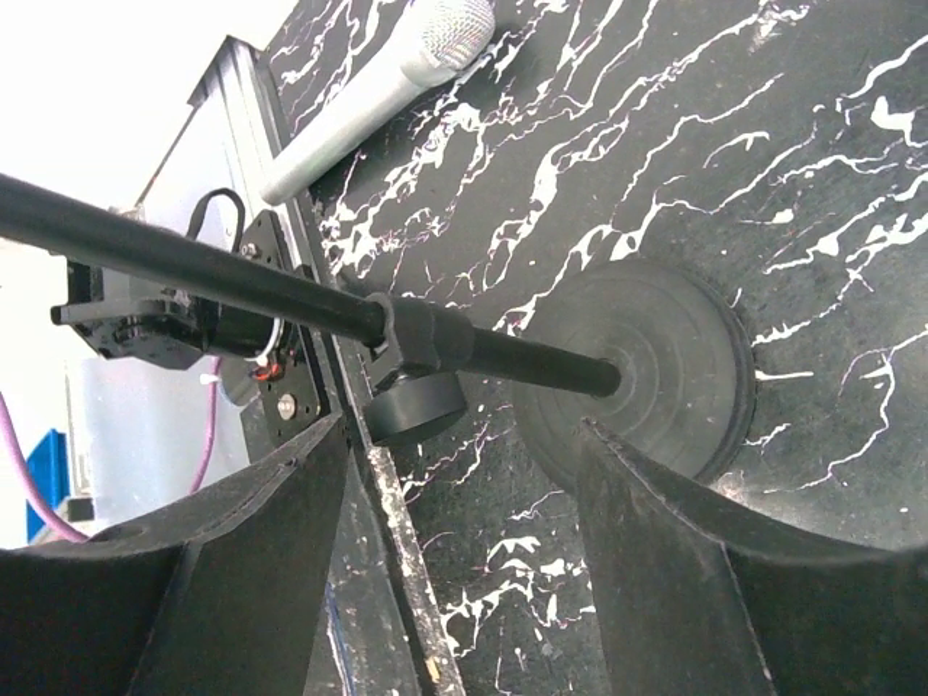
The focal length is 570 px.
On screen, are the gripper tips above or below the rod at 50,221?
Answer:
below
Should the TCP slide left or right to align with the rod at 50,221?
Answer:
left
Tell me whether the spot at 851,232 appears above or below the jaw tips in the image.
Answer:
above
